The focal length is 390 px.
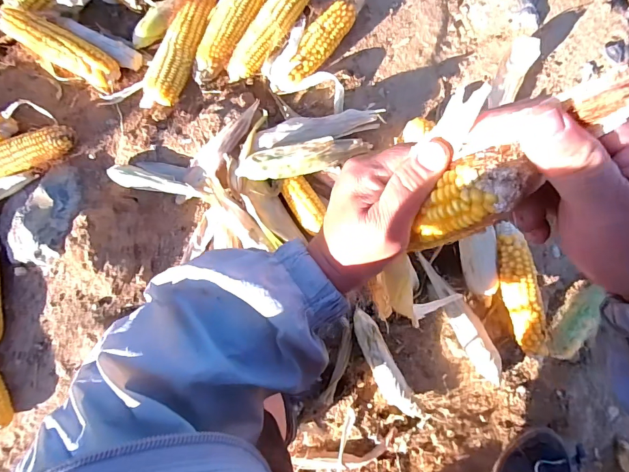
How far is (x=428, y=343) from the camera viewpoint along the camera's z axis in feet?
1.886

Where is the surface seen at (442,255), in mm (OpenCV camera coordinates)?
(184, 28, 566)

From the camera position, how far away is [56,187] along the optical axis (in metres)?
0.564

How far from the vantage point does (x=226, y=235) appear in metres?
0.541

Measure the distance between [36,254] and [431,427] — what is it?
0.613 metres

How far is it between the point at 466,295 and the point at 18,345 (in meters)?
0.651

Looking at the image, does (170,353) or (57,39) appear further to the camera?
(57,39)

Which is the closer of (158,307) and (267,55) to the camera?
(158,307)

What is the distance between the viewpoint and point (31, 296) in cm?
55.7

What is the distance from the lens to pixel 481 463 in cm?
57.7

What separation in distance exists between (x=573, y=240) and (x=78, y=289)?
0.583 metres

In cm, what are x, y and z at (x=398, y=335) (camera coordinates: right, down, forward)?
(12.2, 14.3, 57.8)

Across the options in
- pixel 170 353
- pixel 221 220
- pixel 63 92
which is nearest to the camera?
pixel 170 353

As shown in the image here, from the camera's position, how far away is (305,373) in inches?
10.91

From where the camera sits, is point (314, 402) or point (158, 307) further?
point (314, 402)

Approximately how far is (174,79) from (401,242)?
47.3 centimetres

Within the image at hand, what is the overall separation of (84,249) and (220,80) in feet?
1.029

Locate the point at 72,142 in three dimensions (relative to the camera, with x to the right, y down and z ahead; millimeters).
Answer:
(-361, -140, 569)

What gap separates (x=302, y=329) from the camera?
0.780ft

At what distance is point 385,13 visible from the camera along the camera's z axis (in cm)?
58.5

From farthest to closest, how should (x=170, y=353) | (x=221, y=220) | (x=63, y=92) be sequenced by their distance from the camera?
(x=63, y=92) → (x=221, y=220) → (x=170, y=353)

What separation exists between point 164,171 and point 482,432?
23.65 inches

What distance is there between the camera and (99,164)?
1.917 feet
